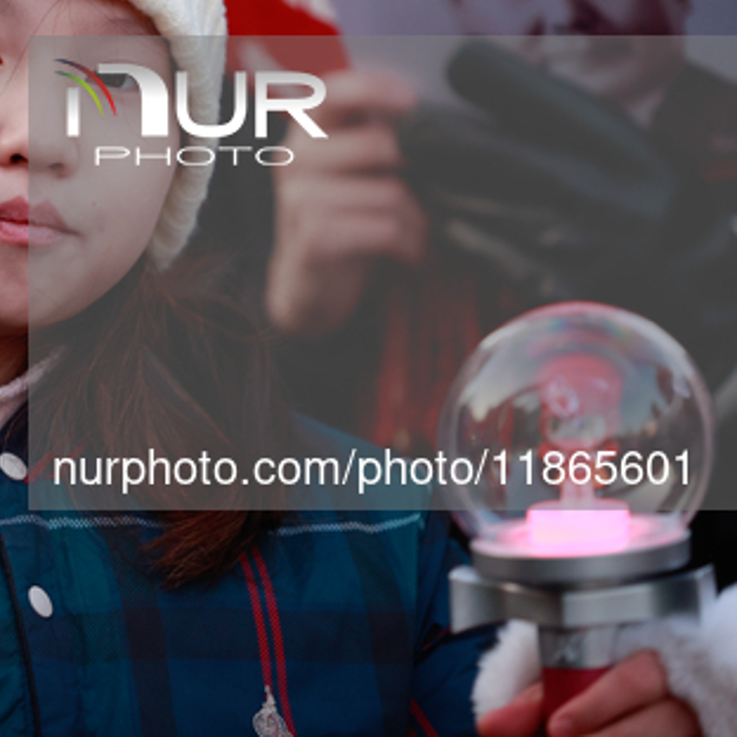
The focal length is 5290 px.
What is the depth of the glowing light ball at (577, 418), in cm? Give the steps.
Edges: (438, 423), (714, 422)
Real size ≈ 9.5 cm
Apparent size = √((714 - 438)² + (423 - 422)²) = 276 px
Depth = focal length · real size / apparent size = 5290 · 9.5 / 276 = 182.1 cm
